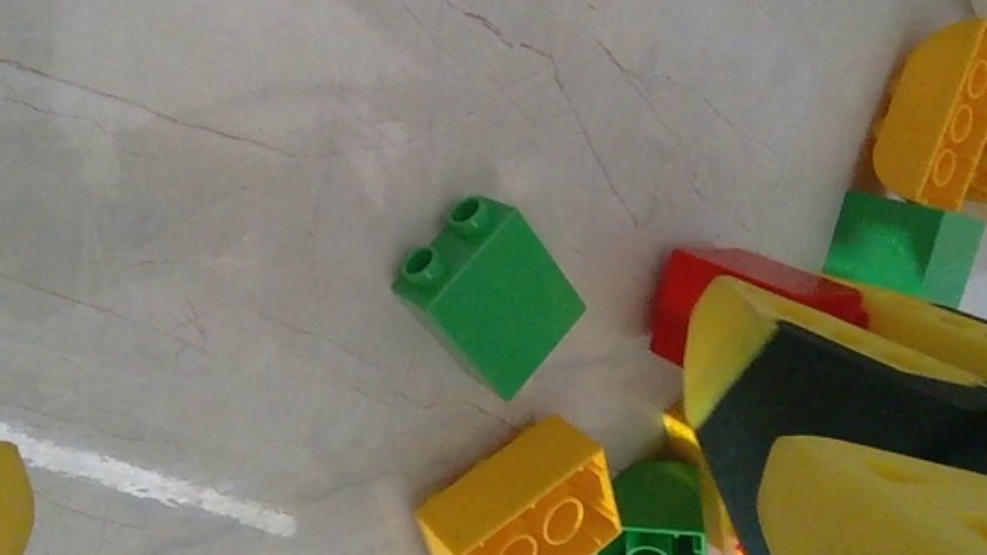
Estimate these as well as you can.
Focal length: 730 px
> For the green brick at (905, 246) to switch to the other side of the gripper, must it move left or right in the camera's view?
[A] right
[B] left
[B] left
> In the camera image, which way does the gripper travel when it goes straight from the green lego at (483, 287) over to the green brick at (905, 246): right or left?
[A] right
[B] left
[A] right
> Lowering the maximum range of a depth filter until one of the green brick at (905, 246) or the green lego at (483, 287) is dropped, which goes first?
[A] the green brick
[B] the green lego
[A] the green brick
